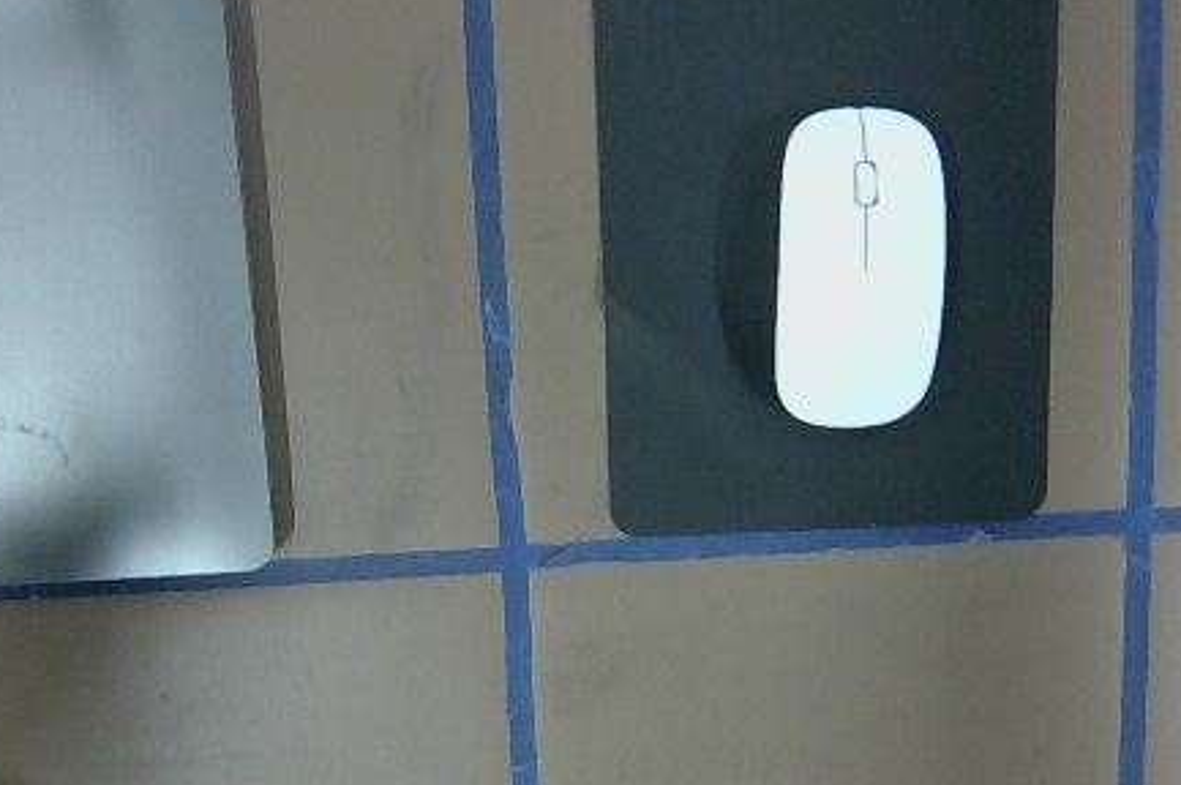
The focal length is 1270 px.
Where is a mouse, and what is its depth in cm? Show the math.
Location: (863, 170)
Opposite edges: (855, 425), (867, 106)
Span in pixels = √((867 - 855)² + (425 - 106)²) = 319 px
True span ≈ 11.2 cm
Distance from the camera = focal length · true span / span in pixels = 1270 · 11.2 / 319 = 44.6 cm
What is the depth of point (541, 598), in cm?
48.6
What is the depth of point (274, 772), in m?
0.50
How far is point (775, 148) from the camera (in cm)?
45.7
